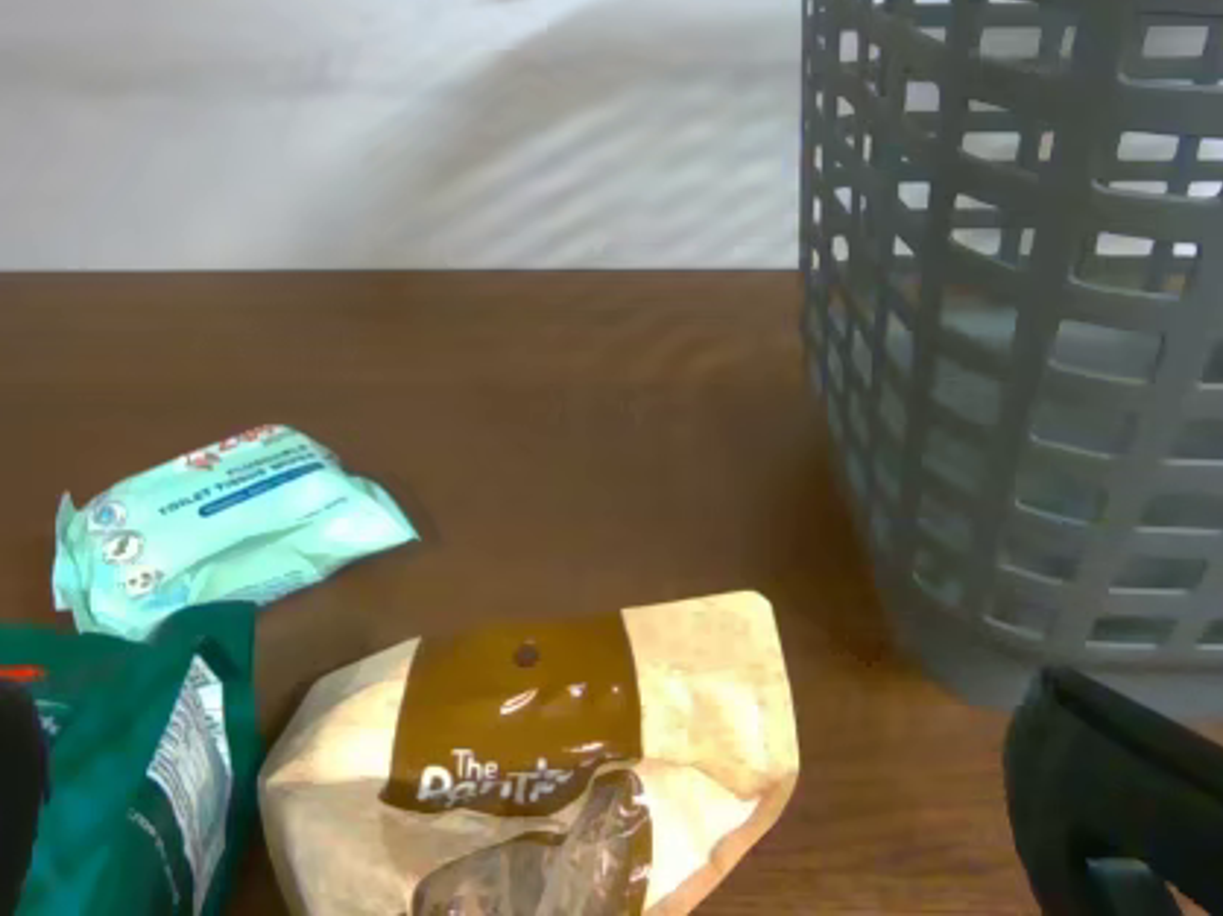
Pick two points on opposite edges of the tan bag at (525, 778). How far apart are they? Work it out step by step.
True size ≈ 13.5 cm
Opposite edges: (265, 815), (793, 741)
Size in the image = √((793 - 265)² + (815 - 741)²) = 533 px
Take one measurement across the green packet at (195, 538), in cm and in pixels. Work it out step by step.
True size ≈ 11.2 cm
Opposite edges: (54, 590), (362, 478)
Size in the image = √((362 - 54)² + (590 - 478)²) = 328 px
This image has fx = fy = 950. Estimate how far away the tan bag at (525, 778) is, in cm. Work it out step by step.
Depth = focal length × true size / size in the image = 950 × 13.5 / 533 = 24.1 cm
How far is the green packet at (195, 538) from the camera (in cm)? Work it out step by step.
Depth = focal length × true size / size in the image = 950 × 11.2 / 328 = 32.4 cm
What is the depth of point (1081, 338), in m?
0.228
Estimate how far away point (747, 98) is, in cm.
56.4
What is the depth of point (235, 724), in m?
0.260
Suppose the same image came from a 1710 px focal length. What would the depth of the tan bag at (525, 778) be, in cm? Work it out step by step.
Depth = focal length × true size / size in the image = 1710 × 13.5 / 533 = 43.3 cm
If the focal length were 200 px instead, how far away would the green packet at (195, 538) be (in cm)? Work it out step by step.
Depth = focal length × true size / size in the image = 200 × 11.2 / 328 = 6.8 cm
